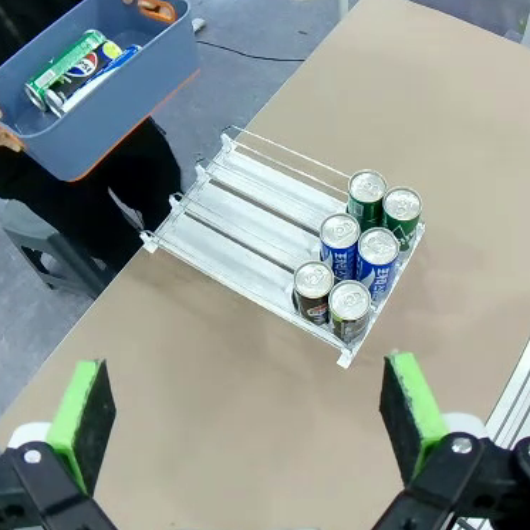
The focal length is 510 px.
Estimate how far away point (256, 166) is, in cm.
87.6
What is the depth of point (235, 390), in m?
0.693
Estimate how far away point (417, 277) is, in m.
0.736
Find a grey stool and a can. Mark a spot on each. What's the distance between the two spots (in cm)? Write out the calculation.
Grey stool: pixel (33, 235), depth ≈ 146.8 cm
Can: pixel (377, 253), depth ≈ 61.5 cm
Gap in the image plane ≈ 81.8 cm
Depth gap = 146.8 - 61.5 = 85.3 cm
Straight-line distance = √(gap in the image plane² + depth gap²) = √(81.8² + 85.3²) = 118.2 cm
